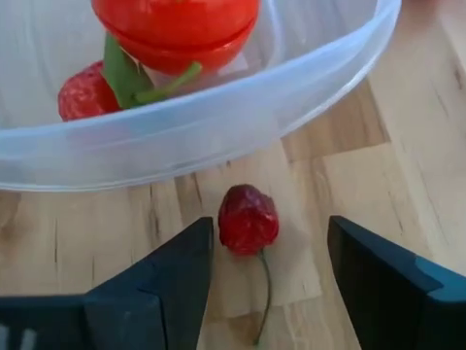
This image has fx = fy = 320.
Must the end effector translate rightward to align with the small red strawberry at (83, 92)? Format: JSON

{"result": false}

